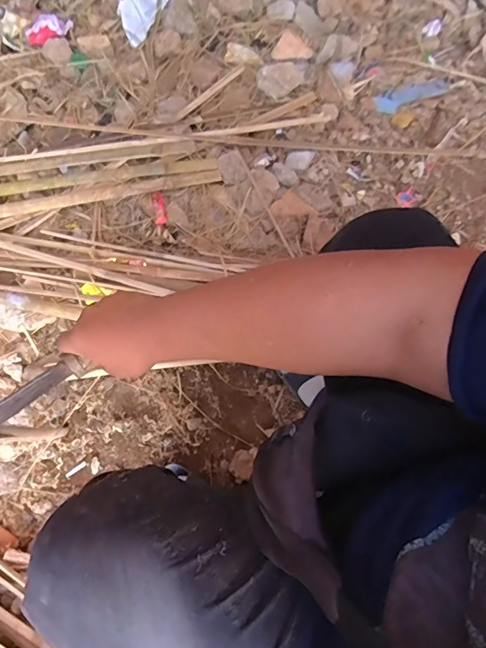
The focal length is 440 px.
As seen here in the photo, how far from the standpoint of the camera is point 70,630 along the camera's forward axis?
344 mm

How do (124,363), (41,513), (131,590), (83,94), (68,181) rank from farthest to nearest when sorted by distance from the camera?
1. (83,94)
2. (68,181)
3. (41,513)
4. (124,363)
5. (131,590)

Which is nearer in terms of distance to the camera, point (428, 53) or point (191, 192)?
point (191, 192)

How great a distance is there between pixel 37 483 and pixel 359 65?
45.03 inches

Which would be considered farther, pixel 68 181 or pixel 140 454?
pixel 68 181

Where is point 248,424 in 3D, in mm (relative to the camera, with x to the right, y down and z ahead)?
(9, 191, 811)

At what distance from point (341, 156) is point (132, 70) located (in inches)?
20.33

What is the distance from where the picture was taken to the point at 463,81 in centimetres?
106.8

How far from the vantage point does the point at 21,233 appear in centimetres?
86.2

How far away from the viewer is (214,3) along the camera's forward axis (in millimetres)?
1091

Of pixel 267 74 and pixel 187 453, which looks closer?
pixel 187 453

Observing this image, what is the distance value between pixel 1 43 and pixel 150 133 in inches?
16.73

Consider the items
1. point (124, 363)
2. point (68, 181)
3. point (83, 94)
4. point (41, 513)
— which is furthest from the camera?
point (83, 94)

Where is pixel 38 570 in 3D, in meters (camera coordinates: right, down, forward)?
(-0.179, 0.216, 0.360)

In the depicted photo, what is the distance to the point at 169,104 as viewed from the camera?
3.220ft

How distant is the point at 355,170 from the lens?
3.254 feet

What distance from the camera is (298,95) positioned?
1.04 metres

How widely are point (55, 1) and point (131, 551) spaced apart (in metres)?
1.25

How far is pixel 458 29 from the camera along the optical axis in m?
1.08

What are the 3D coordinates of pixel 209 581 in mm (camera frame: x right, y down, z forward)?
(-30, 224, 366)

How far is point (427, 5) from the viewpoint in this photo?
1125 millimetres

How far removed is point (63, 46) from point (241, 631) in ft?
3.80

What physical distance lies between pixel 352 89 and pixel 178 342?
35.92 inches
